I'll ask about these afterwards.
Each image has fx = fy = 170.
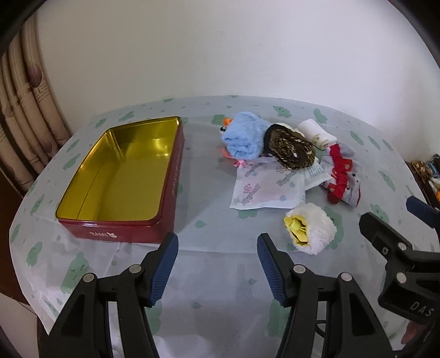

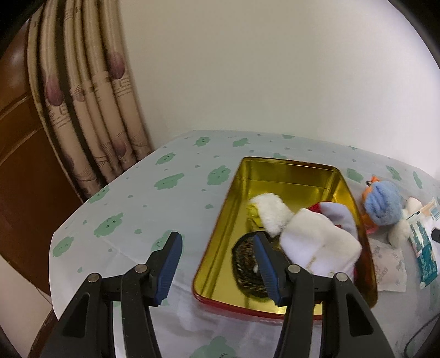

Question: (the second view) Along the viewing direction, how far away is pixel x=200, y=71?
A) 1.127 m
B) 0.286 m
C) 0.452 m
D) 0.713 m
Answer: C)

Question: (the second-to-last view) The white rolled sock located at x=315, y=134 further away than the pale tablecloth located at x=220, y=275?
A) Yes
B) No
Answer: A)

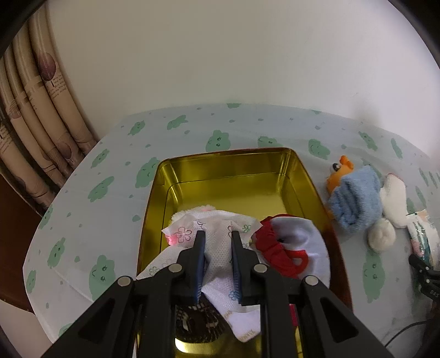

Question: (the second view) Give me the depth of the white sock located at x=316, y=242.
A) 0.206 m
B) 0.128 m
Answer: B)

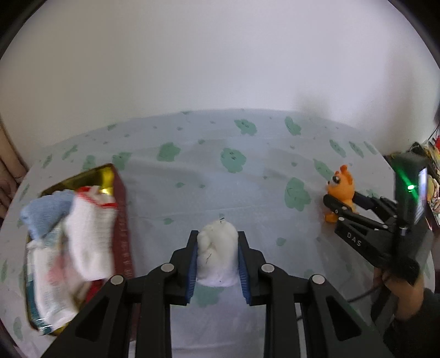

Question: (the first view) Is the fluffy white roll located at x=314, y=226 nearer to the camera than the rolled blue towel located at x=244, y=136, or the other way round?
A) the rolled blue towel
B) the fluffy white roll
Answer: B)

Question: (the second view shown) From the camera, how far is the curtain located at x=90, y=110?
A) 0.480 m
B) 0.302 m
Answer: A)

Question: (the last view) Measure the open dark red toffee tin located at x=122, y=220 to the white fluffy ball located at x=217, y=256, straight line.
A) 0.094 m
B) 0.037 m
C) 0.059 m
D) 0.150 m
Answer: D)

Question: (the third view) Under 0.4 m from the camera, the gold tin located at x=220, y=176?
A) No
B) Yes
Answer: B)

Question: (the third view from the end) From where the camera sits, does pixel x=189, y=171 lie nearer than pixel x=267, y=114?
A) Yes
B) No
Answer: A)

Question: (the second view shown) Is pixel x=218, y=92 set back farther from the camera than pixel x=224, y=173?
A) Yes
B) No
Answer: A)

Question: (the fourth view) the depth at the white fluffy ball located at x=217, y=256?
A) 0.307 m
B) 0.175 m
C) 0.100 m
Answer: C)

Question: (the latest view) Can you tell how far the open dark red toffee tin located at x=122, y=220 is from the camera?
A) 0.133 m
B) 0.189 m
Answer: B)

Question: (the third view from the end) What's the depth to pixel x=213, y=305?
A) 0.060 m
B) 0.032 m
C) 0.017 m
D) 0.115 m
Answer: D)

